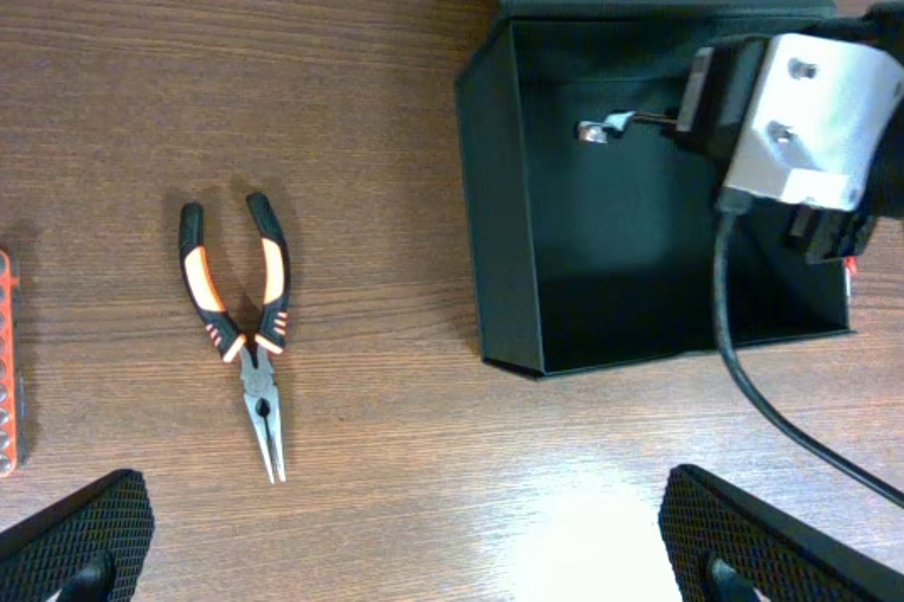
Estimate depth: the orange-handled pliers at (231, 342). Give it in centimeters. Reply in plain English.
The camera sees the orange-handled pliers at (231, 342) at a depth of 30.1 centimetres.

Q: lateral offset of the orange-handled pliers at (231, 342) from the end effector's fingertips. Give it in centimeters. Reply in plain English.
Relative to the jaws, the side-to-side position of the orange-handled pliers at (231, 342) is 9.8 centimetres to the left.

